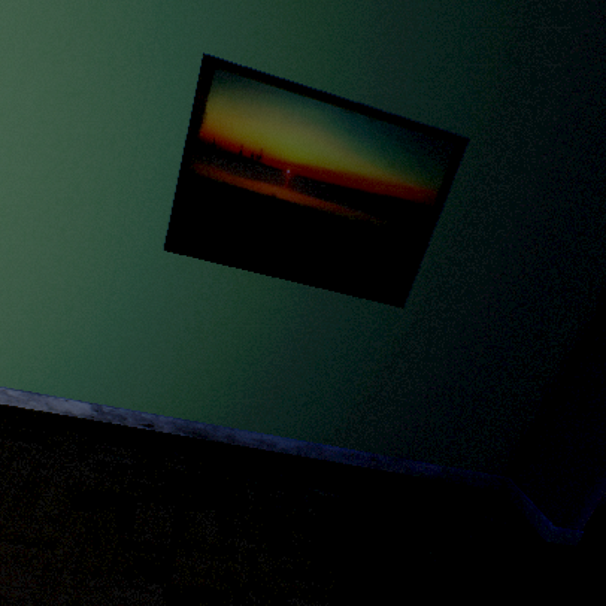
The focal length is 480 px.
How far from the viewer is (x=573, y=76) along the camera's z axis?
9.20 feet

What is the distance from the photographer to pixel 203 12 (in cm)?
235

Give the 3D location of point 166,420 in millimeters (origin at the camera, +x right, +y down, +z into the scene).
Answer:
(-878, 753, 2917)

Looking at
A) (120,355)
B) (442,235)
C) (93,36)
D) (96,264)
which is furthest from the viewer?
(442,235)

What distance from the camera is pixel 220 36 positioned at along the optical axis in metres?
2.39

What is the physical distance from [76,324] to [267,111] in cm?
158

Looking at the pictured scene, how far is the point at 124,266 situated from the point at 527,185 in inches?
91.9

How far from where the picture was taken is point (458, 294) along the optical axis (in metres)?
3.06

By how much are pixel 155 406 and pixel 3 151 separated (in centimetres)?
164

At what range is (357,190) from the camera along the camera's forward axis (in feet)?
8.99

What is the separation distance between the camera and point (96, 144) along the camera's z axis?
2404mm

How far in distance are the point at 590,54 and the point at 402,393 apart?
2111 millimetres

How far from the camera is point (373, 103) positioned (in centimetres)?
263

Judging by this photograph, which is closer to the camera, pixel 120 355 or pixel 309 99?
pixel 309 99

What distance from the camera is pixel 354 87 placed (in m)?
2.59

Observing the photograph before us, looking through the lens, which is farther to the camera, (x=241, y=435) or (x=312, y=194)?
(x=241, y=435)

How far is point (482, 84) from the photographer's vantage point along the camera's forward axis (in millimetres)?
2719

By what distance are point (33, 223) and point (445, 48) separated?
2320mm

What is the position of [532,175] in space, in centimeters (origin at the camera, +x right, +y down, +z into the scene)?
(127, -70, 292)

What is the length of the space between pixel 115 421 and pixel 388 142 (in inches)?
90.1

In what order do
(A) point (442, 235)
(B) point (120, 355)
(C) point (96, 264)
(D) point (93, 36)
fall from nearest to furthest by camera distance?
(D) point (93, 36)
(C) point (96, 264)
(B) point (120, 355)
(A) point (442, 235)

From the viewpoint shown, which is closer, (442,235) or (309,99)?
(309,99)

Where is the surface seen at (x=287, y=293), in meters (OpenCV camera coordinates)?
(-0.11, -0.05, 2.84)
